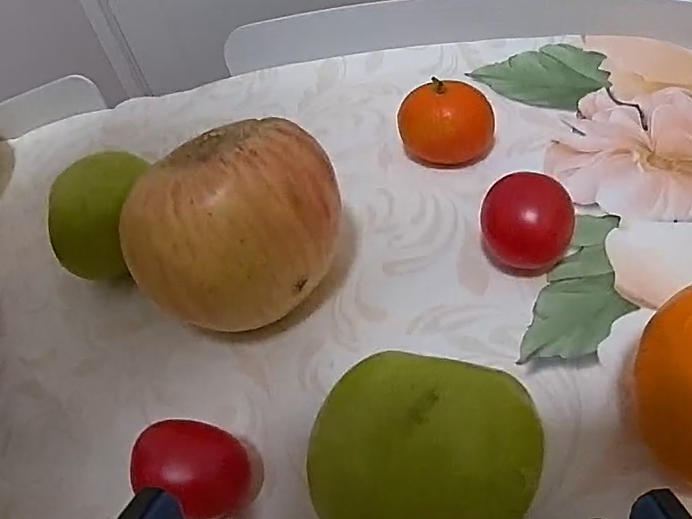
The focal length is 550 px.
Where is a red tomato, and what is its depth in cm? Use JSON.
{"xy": [192, 470], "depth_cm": 13.3}
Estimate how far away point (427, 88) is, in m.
0.203
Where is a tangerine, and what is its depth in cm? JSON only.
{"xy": [446, 121], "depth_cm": 19.9}
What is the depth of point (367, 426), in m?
0.105
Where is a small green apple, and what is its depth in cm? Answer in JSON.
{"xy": [426, 461], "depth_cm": 10.0}
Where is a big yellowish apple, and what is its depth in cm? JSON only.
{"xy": [232, 224], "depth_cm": 13.8}
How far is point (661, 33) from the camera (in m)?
0.227
